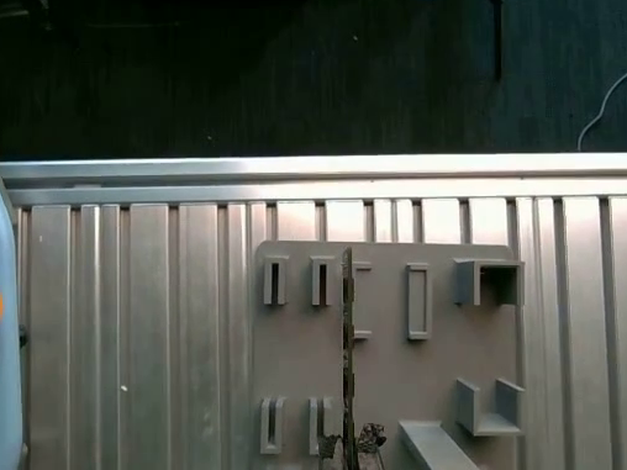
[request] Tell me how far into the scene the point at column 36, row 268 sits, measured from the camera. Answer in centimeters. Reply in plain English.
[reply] The point at column 36, row 268 sits about 38.8 cm away.
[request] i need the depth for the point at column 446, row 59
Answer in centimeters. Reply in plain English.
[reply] 126.3 cm or so.
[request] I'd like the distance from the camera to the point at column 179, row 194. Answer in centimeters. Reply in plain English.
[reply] About 39.6 cm from the camera.
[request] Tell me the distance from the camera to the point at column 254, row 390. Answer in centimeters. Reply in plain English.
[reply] 37.8 cm.
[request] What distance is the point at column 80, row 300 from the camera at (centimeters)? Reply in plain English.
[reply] Somewhere near 38.7 cm.
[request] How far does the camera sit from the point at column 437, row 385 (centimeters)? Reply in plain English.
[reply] 38.1 cm or so.
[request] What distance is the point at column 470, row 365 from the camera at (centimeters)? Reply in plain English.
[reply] 38.3 cm.
